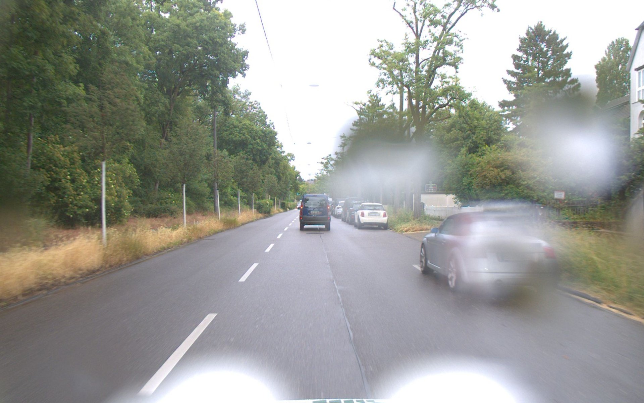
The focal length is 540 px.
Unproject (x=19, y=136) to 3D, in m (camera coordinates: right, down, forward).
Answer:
(-12.35, -2.36, 21.75)

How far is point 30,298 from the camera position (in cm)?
891

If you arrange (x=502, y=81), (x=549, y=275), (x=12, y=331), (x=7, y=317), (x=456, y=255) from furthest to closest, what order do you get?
(x=502, y=81) → (x=456, y=255) → (x=549, y=275) → (x=7, y=317) → (x=12, y=331)

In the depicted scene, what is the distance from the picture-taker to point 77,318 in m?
7.31

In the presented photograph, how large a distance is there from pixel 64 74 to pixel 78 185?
221 inches

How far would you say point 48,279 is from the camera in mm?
9918

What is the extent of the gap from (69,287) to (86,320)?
11.9 ft

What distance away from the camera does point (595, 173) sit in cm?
2696

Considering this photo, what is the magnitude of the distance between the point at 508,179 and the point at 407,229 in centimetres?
557

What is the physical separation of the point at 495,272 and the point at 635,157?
17.8 m

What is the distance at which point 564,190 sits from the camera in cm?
2241

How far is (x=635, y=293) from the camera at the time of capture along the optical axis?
8.01 m

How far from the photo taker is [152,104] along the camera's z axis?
4203 centimetres

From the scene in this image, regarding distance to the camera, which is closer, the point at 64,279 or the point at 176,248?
the point at 64,279

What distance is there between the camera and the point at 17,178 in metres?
20.5

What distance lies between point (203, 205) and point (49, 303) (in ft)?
161

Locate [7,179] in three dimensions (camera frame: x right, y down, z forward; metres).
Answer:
(-11.86, -0.65, 20.11)

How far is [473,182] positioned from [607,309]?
2487 centimetres

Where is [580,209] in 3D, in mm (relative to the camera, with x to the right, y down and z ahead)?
(12177, 502, 26044)

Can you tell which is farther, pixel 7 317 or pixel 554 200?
pixel 554 200

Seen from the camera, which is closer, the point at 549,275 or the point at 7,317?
the point at 7,317

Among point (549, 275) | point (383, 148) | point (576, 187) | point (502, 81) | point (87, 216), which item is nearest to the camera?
point (549, 275)

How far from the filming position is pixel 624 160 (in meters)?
24.7
